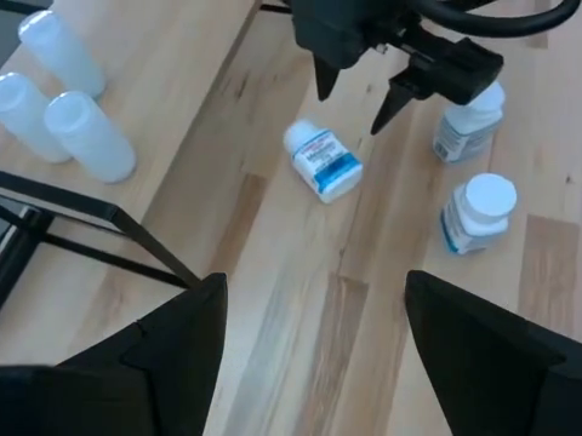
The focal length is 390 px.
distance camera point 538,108 Estimated at 44.5 cm.
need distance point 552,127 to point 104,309 That's roughly 51.5 cm.
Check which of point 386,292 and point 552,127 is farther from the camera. Point 552,127 is further.
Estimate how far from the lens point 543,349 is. Roughly 6.4 cm.
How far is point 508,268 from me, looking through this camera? 37.6 cm or so.
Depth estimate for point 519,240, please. Depth: 38.6 cm.
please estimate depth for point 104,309 Maybe 39.4 cm.
